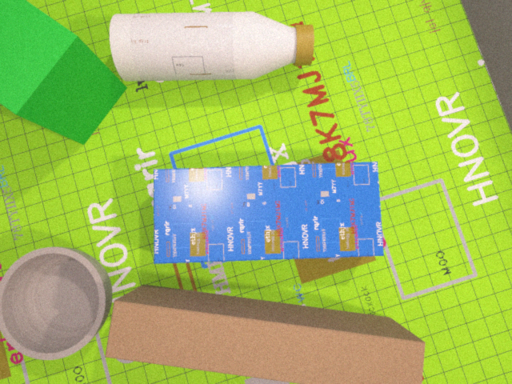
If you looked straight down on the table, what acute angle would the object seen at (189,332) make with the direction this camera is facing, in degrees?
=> 81
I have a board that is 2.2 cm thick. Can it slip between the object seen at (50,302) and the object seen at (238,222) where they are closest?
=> Yes.
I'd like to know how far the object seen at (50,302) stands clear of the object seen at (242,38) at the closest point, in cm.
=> 13.6
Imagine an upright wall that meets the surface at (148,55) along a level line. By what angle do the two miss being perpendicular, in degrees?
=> 40
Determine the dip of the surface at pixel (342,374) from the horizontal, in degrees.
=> 0
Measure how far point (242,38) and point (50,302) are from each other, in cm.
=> 25.5
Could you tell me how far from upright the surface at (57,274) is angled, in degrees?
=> 90
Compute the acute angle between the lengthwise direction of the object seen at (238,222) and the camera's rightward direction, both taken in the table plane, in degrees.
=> 2
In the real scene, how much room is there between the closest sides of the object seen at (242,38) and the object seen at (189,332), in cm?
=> 16.3
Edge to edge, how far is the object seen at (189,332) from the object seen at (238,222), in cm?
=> 2.4
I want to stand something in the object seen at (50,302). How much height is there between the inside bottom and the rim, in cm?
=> 3.0
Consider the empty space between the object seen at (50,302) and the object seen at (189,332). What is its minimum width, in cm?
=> 1.5
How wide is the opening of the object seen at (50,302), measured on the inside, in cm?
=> 7.0
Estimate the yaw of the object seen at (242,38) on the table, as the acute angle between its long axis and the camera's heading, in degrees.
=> 90
